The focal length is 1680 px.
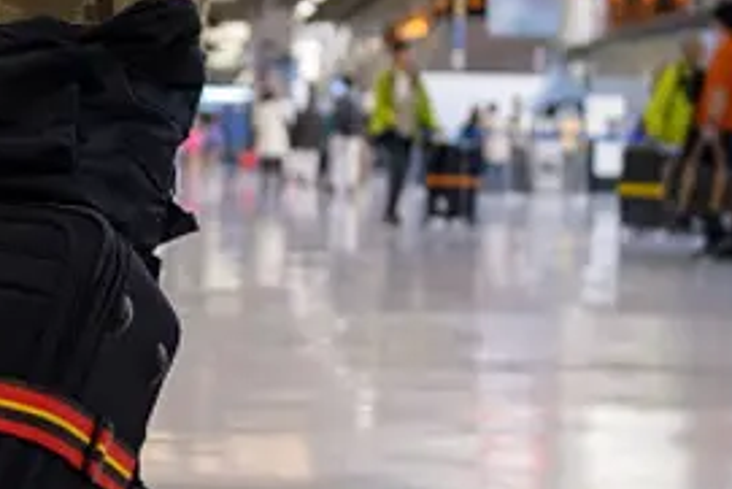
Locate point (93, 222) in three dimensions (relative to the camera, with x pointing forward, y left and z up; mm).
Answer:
(1963, 321, 25)

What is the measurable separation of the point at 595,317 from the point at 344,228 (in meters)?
7.23

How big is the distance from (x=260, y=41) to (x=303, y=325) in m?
38.8

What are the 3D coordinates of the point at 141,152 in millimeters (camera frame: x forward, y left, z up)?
(2175, 292, 119)

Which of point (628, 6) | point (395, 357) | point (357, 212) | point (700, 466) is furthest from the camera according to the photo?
point (628, 6)

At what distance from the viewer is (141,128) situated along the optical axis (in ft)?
7.11

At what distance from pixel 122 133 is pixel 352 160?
21.3m

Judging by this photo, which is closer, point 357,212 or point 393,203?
point 393,203

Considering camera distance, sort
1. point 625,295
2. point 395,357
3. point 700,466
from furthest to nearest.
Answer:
point 625,295
point 395,357
point 700,466

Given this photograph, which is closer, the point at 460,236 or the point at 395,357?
the point at 395,357

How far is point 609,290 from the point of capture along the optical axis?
8.65m

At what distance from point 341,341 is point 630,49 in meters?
20.8

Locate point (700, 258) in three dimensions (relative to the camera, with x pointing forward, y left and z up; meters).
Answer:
(11.56, -2.24, -0.08)

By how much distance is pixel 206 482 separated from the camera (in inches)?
133

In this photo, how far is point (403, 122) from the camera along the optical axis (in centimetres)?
1484

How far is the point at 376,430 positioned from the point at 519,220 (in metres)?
13.7

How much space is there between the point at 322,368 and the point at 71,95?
10.5 ft

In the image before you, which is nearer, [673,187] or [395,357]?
[395,357]

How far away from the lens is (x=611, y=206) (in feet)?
75.9

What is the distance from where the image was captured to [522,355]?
5724 millimetres

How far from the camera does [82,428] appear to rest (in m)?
1.93

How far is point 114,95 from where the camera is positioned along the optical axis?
2.12 meters

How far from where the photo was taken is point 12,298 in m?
1.90
